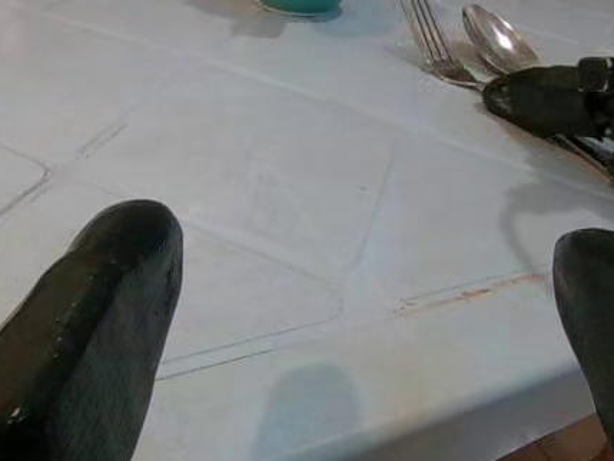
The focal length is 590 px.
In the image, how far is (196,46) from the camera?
308mm

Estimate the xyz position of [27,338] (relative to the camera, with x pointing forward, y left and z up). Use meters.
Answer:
(0.064, 0.030, -0.011)

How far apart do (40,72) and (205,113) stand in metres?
0.081

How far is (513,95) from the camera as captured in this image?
267 mm

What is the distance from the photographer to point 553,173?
24.2 cm

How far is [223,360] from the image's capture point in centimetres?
14.7

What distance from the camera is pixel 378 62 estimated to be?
1.050 ft

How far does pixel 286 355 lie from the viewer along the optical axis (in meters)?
0.150

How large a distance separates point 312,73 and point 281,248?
143 millimetres

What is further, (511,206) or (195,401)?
(511,206)

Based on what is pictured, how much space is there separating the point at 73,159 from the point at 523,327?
16.1 centimetres

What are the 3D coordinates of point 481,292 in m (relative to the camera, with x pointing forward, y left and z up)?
(0.178, -0.054, -0.019)

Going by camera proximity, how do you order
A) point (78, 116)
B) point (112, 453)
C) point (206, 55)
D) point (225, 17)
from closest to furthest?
point (112, 453) → point (78, 116) → point (206, 55) → point (225, 17)

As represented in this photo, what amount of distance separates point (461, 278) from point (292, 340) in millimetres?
61

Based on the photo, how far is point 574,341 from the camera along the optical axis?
9.4cm

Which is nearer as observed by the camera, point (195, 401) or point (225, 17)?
point (195, 401)

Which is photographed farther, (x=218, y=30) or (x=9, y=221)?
(x=218, y=30)

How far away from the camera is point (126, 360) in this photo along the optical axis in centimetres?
7.7

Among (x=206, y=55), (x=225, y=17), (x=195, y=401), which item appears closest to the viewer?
(x=195, y=401)

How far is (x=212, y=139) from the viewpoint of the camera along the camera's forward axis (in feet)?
0.763

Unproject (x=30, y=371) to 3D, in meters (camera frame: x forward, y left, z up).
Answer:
(0.060, 0.028, -0.014)

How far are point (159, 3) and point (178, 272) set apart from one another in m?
0.301

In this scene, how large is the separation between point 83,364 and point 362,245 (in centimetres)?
13.3
